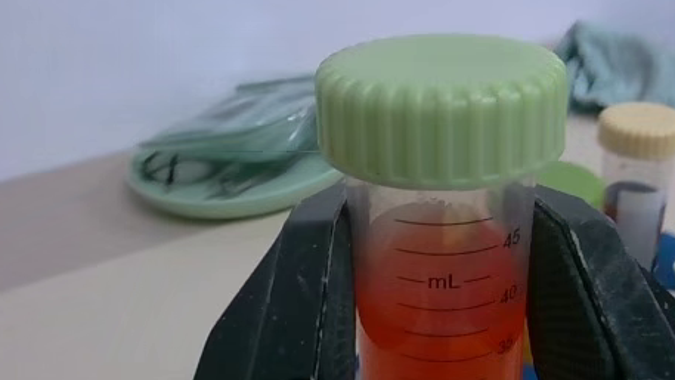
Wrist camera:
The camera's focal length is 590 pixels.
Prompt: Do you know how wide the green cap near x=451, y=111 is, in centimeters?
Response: 3.1

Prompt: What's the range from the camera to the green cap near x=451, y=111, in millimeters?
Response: 66

